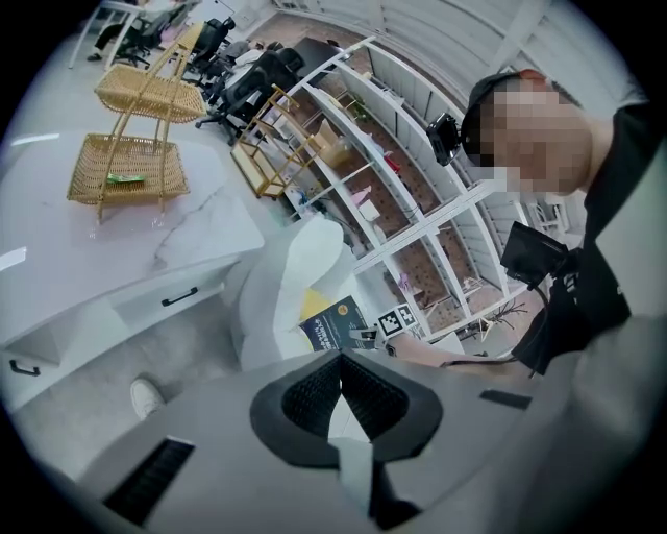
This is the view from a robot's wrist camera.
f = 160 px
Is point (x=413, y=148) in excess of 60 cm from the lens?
yep
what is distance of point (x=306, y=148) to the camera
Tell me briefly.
Roughly 123 cm.
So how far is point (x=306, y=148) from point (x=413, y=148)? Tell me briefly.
~109 cm
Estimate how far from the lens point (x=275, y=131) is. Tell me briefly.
Estimated at 118 cm.
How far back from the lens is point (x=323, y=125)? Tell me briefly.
Roughly 113 cm.
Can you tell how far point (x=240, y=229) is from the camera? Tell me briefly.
Somewhere near 41 cm.
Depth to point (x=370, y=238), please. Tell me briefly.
The depth is 131 cm.
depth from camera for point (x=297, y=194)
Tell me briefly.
Roughly 148 cm.
